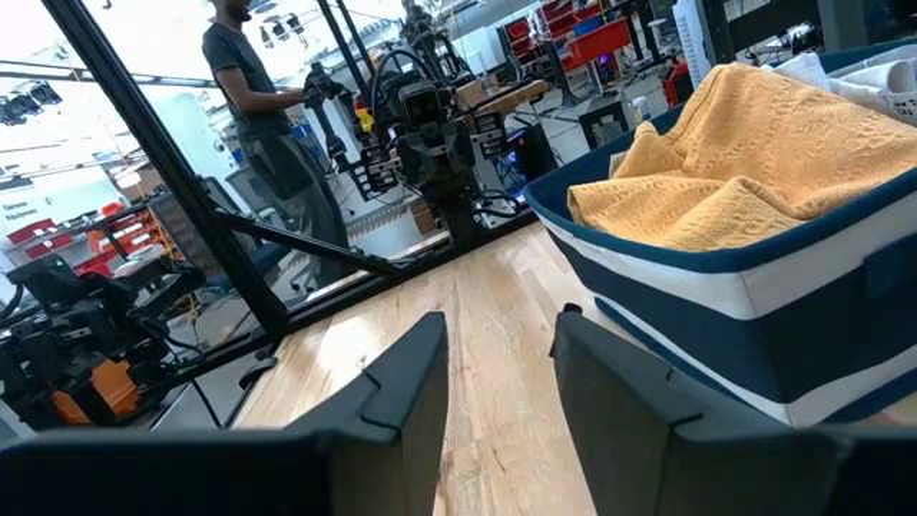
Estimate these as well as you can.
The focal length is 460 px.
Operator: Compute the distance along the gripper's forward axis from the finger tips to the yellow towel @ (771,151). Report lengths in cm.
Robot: 26.1 cm.
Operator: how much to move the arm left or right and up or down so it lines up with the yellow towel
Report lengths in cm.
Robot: Right 22.9 cm, up 1.0 cm.
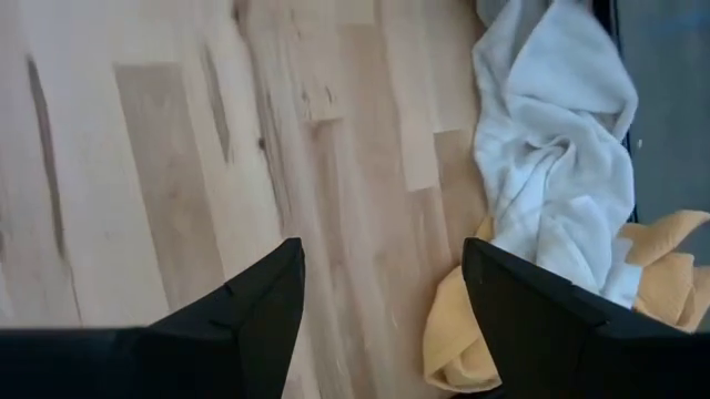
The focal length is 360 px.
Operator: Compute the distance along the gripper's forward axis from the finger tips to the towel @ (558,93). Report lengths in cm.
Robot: 28.0 cm.
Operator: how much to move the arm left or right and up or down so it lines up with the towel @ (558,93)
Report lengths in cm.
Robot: Right 20.0 cm, up 3.0 cm.
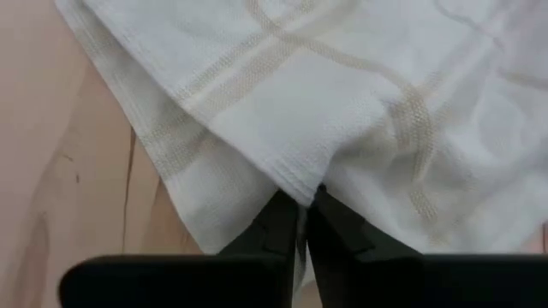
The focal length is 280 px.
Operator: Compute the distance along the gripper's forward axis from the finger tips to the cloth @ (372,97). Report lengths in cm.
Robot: 1.3 cm.
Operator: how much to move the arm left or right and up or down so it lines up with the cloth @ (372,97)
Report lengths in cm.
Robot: Right 2.9 cm, up 3.9 cm.
